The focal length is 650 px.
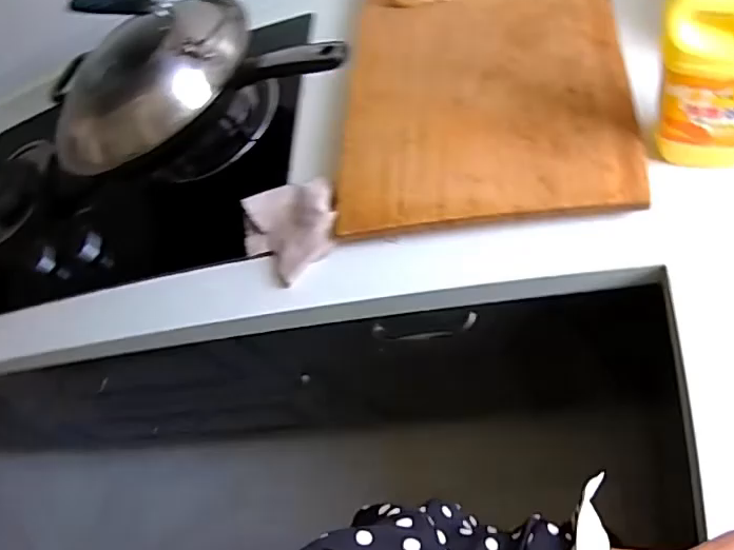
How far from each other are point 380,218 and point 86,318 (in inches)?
19.24

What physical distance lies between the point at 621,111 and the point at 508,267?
0.750 feet

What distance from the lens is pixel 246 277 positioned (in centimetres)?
79.0

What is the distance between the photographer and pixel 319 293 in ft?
2.448

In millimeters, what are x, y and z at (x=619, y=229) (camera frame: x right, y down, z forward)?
(262, -52, 642)

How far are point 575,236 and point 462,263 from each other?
123mm

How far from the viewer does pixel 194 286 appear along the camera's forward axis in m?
0.818

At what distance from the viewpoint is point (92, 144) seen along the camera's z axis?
795 mm

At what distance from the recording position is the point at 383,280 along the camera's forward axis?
0.723 meters

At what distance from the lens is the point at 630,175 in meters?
0.639

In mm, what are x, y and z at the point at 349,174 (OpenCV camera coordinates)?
(-23, -119, 765)

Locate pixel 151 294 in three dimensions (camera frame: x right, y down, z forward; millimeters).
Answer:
(-293, 20, 846)

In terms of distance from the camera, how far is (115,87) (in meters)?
0.787

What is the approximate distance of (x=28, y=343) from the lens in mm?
965

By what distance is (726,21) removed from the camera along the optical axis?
48.9 centimetres
